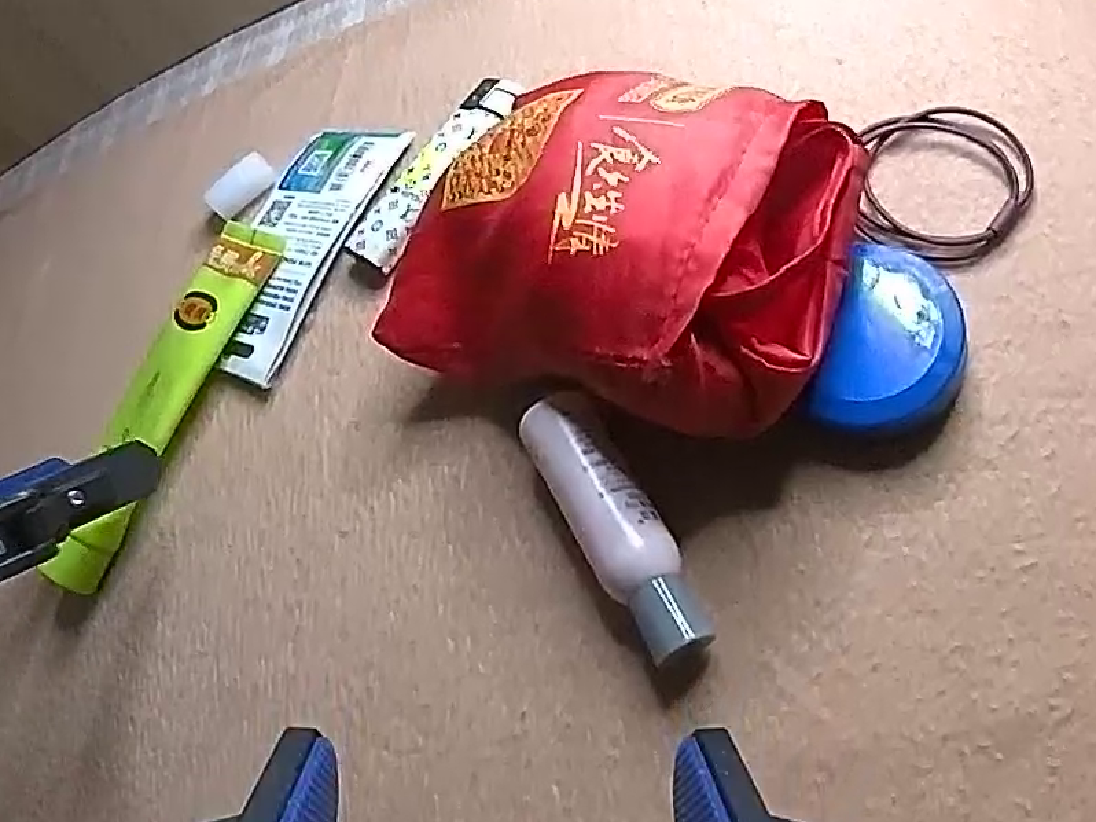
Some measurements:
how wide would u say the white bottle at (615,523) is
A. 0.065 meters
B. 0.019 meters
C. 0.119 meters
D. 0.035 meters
B
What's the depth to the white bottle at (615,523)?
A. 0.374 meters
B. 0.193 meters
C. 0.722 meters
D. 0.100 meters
B
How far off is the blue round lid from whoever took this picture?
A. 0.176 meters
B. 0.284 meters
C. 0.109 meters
A
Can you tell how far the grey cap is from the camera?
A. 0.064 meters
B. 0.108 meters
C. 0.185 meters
C
